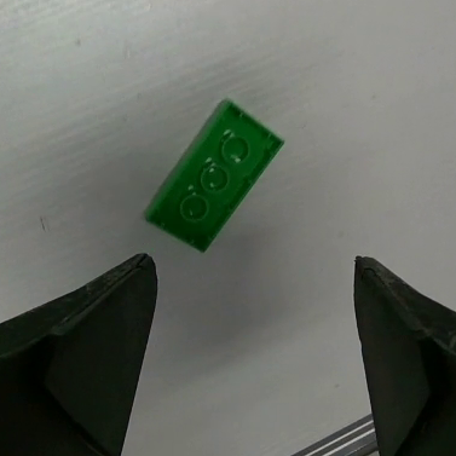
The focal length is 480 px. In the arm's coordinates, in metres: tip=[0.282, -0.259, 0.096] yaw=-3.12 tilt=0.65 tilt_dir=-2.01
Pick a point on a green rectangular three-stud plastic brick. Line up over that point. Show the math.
Green rectangular three-stud plastic brick: at (229, 154)
Going straight down, the gripper lands at: (208, 203)
Gap right in the picture ≈ 0.010 m
Gap up in the picture ≈ 0.022 m
Picture right, in the arm's axes = (cos(yaw), sin(yaw)) = (cos(-3.12), sin(-3.12)) = (-1.000, -0.022)
Picture up, in the arm's axes = (-sin(yaw), cos(yaw)) = (0.022, -1.000)
Move = gap right * picture right + gap up * picture up = 0.010 * (-1.000, -0.022) + 0.022 * (0.022, -1.000) = (-0.010, -0.022) m
Target = tip + move = (0.282, -0.259) + (-0.010, -0.022) = (0.272, -0.281) m
Distance to move = sqrt((-0.010)^2 + (-0.022)^2) = 0.024 m
Lined up before moving (within 0.02 m)? 0.024 >= 0.02, so no
